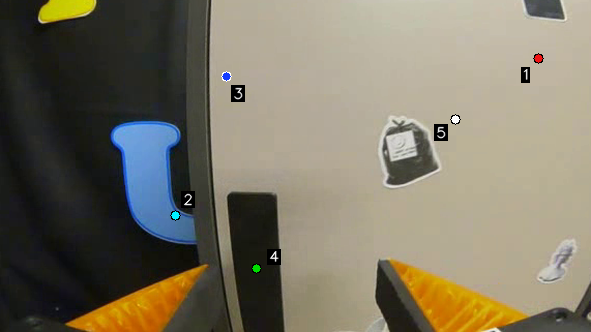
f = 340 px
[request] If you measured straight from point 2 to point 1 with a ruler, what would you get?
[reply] 67.0cm.
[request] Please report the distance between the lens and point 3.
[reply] 21.7cm.
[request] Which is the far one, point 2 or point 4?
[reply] Point 2.
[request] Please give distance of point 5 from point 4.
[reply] 18.3cm.
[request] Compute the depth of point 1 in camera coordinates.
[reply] 19.7cm.
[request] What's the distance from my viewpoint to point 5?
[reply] 21.2cm.
